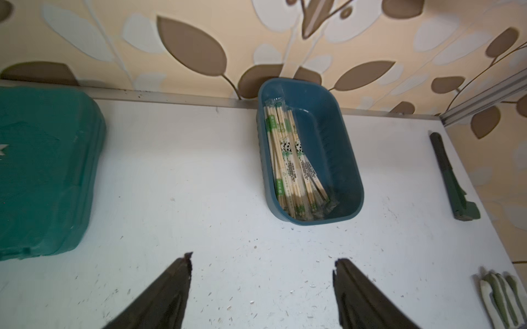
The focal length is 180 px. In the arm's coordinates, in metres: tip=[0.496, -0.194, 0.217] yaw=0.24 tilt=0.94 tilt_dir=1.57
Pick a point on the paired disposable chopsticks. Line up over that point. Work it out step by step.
Paired disposable chopsticks: pixel (287, 162)
Where the gripper would land: (221, 258)
Gap right in the image: about 0.107 m
Gap up in the image: about 0.151 m
Image right, in the arm's axes = (cos(yaw), sin(yaw)) = (cos(0.24), sin(0.24)) = (0.971, 0.238)
Image up, in the arm's axes = (-sin(yaw), cos(yaw)) = (-0.238, 0.971)
Move = gap right * image right + gap up * image up = 0.107 * (0.971, 0.238) + 0.151 * (-0.238, 0.971) = (0.068, 0.172) m
New position = tip + move = (0.496, -0.194) + (0.068, 0.172) = (0.564, -0.022) m
Distance to move = sqrt(0.068^2 + 0.172^2) = 0.185 m
Lined up before the move (within 0.02 m)? 0.185 >= 0.02, so no
